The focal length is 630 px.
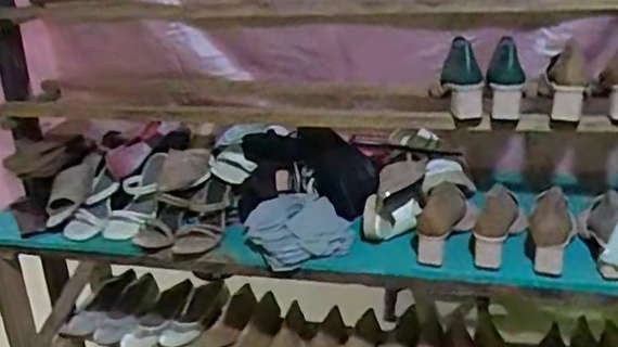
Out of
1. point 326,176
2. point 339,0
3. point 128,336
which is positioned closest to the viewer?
point 339,0

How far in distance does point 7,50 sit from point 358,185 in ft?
2.829

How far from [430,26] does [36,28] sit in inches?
35.22

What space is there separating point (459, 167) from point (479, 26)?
35.4 centimetres

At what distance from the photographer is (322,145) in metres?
1.364

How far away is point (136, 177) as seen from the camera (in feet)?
4.542

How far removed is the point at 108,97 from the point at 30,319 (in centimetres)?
59.1

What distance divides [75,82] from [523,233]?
3.872ft

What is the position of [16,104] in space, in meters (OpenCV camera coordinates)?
(-0.640, -0.151, 1.377)

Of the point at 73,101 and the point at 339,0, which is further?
the point at 73,101

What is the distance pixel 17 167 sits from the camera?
1.478 m

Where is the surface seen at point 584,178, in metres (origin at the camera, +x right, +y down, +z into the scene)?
(0.658, 0.012, 1.500)

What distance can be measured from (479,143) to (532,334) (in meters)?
0.784

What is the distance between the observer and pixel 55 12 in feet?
4.918

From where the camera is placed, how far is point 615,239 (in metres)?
1.066

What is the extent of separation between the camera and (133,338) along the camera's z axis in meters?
1.622

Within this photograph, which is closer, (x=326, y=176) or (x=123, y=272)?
(x=326, y=176)

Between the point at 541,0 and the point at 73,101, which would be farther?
the point at 73,101

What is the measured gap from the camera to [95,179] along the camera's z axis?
1.438 m

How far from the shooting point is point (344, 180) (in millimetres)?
1429

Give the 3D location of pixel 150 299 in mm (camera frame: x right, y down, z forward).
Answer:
(-407, 324, 1611)

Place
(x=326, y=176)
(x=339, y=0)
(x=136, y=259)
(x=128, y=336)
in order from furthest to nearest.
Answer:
(x=128, y=336), (x=326, y=176), (x=136, y=259), (x=339, y=0)

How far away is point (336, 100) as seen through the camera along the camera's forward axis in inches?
55.49
